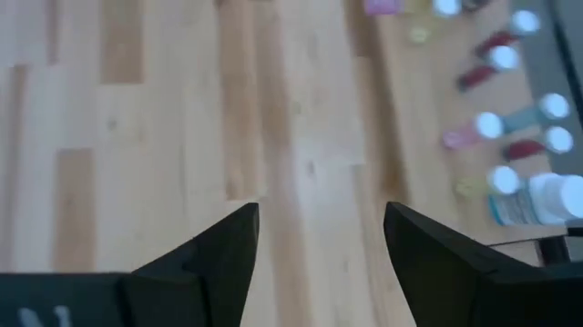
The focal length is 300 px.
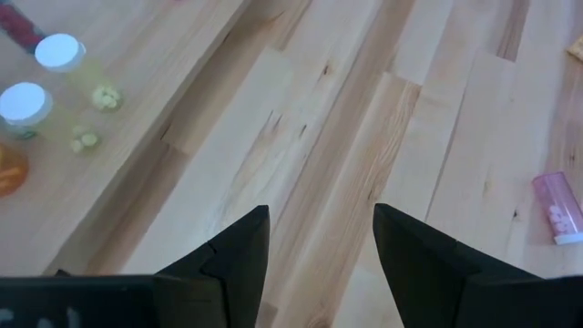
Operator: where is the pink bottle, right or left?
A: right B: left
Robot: A
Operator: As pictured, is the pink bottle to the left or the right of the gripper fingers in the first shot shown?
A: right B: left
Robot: A
